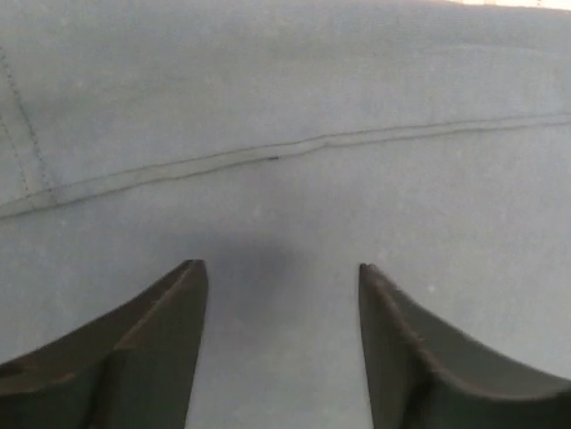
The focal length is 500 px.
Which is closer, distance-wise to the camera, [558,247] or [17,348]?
[17,348]

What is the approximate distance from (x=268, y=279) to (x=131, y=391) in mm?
100

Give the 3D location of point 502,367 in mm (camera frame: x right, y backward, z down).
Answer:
(33, -74, 23)

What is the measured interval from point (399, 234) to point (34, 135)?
0.133 metres

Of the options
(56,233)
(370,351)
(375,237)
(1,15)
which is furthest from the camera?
(375,237)

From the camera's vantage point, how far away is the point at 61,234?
16.8cm

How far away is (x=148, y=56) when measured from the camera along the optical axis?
162 mm

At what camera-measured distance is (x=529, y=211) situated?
0.201m

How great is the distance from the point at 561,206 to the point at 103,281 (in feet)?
0.601

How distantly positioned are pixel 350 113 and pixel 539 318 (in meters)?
0.119

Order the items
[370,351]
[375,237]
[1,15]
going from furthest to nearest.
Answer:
[375,237] > [1,15] > [370,351]

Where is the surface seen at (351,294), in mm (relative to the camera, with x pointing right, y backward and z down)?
(25, -189, 30)

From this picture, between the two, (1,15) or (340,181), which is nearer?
(1,15)

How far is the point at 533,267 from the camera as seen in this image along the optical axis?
8.01 inches

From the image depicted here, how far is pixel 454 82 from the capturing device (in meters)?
0.190

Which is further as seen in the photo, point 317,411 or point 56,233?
point 317,411

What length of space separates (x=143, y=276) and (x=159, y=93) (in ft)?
0.206

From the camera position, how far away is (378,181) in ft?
0.614

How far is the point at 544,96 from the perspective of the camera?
198 millimetres

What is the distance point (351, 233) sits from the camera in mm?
187

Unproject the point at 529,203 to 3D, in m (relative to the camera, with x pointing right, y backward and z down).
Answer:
(0.101, -0.201, -0.005)

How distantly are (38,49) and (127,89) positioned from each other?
0.091 ft

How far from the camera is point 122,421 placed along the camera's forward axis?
0.081 meters
